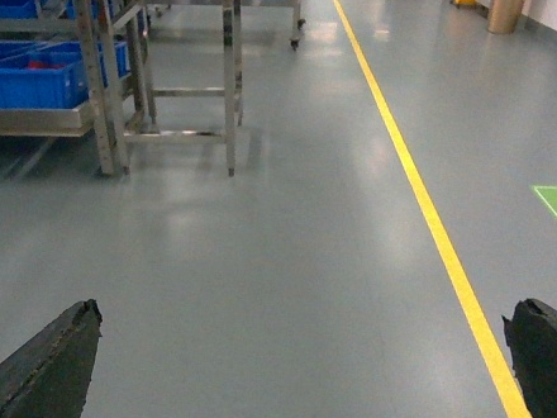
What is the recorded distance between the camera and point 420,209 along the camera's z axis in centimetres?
202.2

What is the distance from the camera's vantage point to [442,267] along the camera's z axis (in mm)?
1713

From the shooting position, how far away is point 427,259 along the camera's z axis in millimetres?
1751

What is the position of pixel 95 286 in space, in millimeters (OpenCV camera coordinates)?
(-576, 246, 1573)

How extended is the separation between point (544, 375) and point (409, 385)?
4.286 feet

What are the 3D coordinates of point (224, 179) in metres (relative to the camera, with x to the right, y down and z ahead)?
(-0.235, -0.129, 2.189)

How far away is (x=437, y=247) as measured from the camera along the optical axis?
1805 mm

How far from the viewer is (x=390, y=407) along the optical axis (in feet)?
4.073

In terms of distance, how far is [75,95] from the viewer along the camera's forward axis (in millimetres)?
1962

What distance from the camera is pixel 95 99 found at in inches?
77.82

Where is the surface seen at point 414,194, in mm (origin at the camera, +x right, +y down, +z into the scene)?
(557, -60, 2121)

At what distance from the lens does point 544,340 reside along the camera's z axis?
9.3cm

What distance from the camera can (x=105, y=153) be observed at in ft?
6.919
